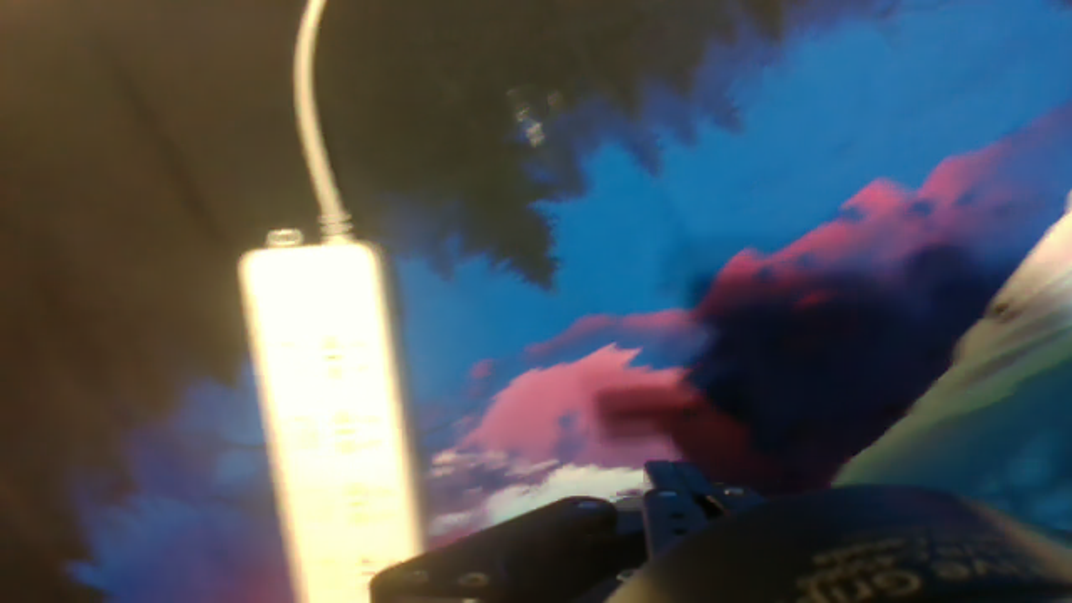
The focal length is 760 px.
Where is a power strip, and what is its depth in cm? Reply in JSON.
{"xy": [314, 285], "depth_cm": 40.5}
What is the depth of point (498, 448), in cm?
44.1
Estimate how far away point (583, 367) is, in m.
0.429
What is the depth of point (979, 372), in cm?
41.4
